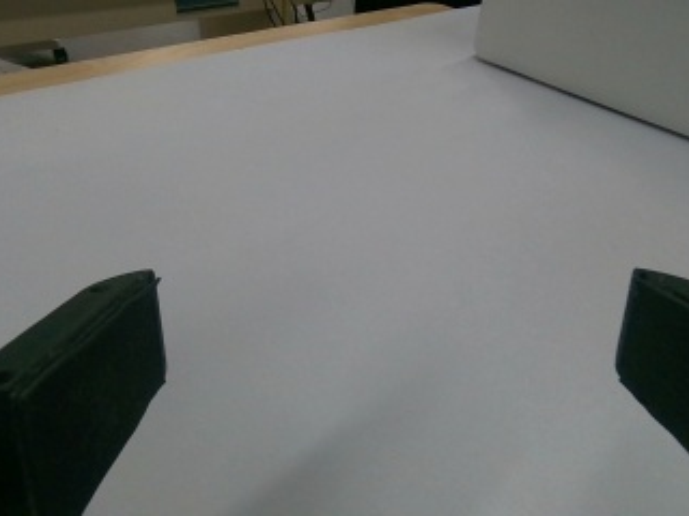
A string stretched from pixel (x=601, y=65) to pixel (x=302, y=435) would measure 37 centimeters.
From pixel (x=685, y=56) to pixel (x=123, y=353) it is 40 centimeters.
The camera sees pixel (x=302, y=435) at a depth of 15 centimeters.
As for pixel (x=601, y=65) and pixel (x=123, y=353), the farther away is pixel (x=601, y=65).
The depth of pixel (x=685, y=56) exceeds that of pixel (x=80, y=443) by 26 centimeters.
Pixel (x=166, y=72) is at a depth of 37 centimeters.
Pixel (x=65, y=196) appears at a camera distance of 24 centimeters.
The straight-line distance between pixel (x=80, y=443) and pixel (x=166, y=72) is 36 centimeters.
